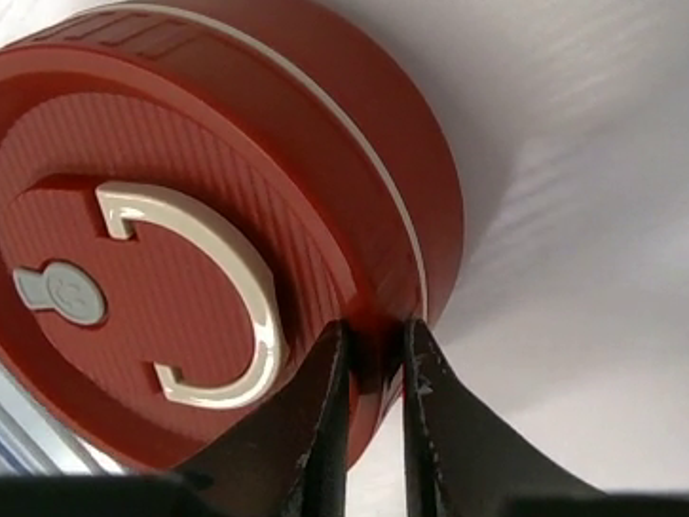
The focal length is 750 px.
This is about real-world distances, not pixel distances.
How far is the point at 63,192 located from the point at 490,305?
109 millimetres

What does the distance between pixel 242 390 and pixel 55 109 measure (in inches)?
2.72

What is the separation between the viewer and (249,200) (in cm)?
14.0

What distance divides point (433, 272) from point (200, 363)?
0.054m

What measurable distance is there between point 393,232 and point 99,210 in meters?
0.061

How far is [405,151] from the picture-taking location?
0.152 meters

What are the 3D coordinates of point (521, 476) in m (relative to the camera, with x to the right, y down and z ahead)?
(0.018, 0.022, 0.077)

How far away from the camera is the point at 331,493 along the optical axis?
0.229 feet

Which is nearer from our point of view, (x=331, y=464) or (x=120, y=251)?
(x=331, y=464)

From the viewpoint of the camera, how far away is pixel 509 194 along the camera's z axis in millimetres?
179

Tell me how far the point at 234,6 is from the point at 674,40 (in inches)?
3.53

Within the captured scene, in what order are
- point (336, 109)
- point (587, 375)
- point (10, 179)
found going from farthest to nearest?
1. point (587, 375)
2. point (10, 179)
3. point (336, 109)

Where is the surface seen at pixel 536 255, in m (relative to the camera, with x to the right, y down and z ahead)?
(0.048, -0.001, 0.185)

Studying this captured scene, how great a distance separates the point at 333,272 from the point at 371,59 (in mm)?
53

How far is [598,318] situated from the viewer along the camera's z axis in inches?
7.32

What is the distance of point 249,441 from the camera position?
0.288 ft

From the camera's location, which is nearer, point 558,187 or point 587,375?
point 558,187

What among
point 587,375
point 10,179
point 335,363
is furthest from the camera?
point 587,375

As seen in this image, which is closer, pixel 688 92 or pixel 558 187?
pixel 688 92

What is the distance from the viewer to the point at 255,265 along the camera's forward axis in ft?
0.467

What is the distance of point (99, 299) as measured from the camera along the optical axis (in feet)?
0.547

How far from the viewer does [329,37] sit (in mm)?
155

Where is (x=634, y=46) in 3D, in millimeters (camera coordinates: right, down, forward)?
(60, -44, 148)
